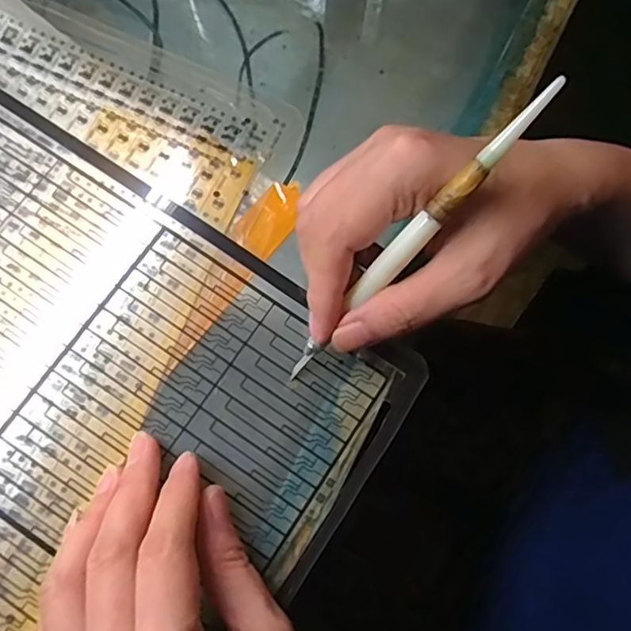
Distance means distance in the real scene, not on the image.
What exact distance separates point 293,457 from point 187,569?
0.219ft

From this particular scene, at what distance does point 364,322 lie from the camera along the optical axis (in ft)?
0.759

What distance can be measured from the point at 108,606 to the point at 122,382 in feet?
0.293

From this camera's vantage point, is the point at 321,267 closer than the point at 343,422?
Yes

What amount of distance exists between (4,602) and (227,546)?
0.092 metres

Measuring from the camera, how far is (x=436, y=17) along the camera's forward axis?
20.26 inches

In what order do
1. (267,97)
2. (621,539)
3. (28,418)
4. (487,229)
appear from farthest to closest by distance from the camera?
(267,97) → (621,539) → (28,418) → (487,229)

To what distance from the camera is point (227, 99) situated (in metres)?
0.287

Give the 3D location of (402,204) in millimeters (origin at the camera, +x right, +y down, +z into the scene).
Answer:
(32, -41, 218)

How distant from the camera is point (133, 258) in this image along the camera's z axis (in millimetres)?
264

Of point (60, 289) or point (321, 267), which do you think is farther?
point (60, 289)

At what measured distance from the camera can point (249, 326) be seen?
0.262 m

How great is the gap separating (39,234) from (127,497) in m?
0.127

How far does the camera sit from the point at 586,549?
1.265 feet

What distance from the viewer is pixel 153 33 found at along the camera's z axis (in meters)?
0.509

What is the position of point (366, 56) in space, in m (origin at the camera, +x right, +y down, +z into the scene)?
(0.043, -0.218, 0.497)

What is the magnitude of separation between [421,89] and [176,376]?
14.36 inches

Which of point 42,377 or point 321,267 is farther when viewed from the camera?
point 42,377

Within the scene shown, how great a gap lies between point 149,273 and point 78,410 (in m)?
0.065

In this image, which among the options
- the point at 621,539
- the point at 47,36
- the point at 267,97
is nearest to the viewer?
the point at 47,36

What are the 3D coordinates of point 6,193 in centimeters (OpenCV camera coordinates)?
(-14.2, -5.6, 27.2)

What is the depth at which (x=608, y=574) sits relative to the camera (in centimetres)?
37.5

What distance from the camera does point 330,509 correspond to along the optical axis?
0.812 ft
